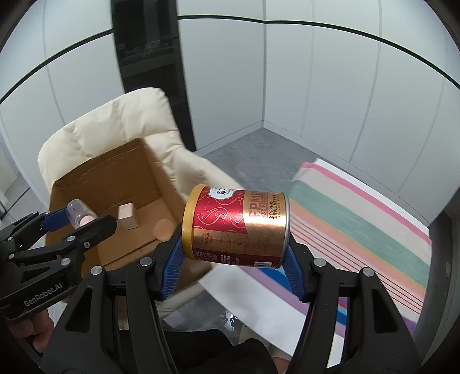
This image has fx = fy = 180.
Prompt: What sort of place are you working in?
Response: I'm in an indoor space enclosed by plain pale panels.

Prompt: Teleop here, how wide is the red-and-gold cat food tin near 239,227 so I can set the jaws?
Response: 60 mm

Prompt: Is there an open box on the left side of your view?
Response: Yes, there is an open brown box on the left.

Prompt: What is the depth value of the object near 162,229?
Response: 419 mm

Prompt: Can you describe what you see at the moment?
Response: I see black gripper parts in the foreground around a shiny printed can, with an open brown box, pastel stripes and pale panels behind.

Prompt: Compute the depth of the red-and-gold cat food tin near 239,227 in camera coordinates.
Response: 96 mm

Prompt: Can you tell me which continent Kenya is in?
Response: Kenya is in Africa.

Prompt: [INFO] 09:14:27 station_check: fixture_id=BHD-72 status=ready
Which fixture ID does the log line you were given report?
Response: BHD-72

